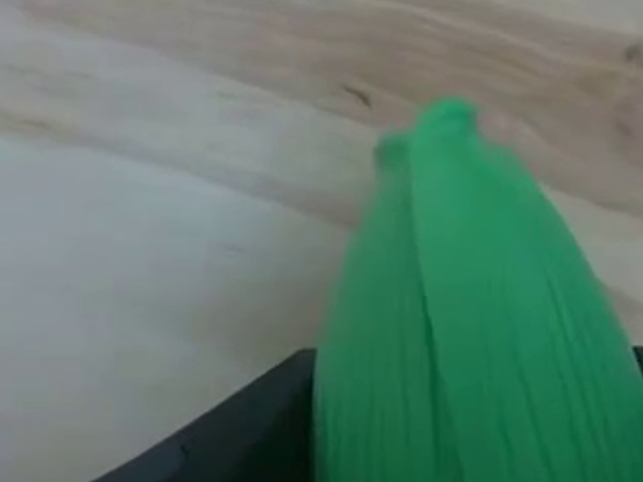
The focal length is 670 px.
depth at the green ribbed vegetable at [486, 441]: 72 millimeters
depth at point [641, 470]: 73 millimeters
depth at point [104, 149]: 115 millimeters
